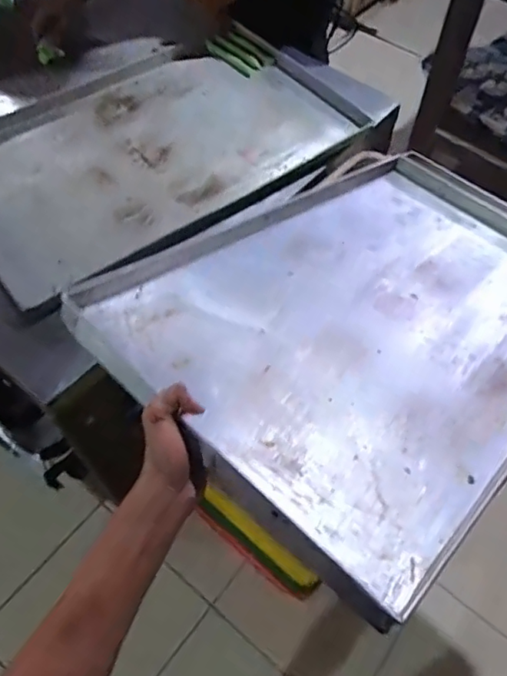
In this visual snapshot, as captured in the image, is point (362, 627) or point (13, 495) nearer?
point (362, 627)

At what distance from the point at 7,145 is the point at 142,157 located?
245 millimetres

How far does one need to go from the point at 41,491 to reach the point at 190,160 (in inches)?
42.51

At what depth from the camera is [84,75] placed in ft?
3.759

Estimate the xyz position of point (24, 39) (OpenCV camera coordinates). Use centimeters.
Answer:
(-49.9, -65.3, 122.3)

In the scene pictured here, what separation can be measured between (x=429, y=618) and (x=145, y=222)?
1.126m

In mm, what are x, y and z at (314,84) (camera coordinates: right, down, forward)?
(126, -520, 1125)

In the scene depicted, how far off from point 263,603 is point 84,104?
1198mm

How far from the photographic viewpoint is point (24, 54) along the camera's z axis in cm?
121.4

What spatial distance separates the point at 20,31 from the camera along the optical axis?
1239 mm

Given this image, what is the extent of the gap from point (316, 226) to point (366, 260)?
97 millimetres

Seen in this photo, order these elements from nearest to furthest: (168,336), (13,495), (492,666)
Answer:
(168,336) → (492,666) → (13,495)

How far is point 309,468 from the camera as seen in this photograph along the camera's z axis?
532 millimetres

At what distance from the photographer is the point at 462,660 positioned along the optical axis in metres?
1.308

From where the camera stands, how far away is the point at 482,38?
7.267 ft

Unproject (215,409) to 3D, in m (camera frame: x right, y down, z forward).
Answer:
(-0.037, 0.069, 0.552)

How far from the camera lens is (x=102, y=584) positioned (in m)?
0.452

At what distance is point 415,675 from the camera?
1.307 meters

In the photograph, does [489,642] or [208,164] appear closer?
[208,164]

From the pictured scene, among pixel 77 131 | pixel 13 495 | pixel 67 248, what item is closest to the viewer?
pixel 67 248

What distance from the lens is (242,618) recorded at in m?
1.374

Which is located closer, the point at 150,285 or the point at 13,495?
the point at 150,285

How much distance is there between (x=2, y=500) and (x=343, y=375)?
1291mm
